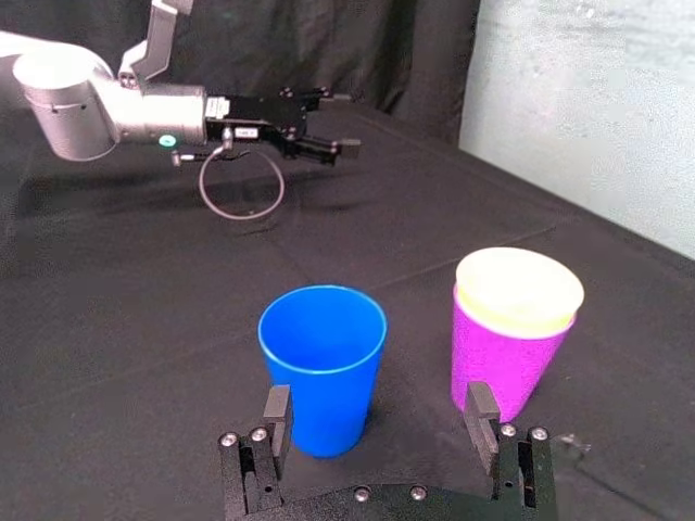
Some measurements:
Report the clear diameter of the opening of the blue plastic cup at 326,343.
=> 6.1 cm.
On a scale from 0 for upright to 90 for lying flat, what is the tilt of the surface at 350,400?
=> 7 deg.
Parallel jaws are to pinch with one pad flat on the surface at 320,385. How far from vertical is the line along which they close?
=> 83 deg.
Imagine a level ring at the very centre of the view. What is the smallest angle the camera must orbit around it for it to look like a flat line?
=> 34 deg.
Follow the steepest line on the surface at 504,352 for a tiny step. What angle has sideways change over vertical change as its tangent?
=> 7 deg.
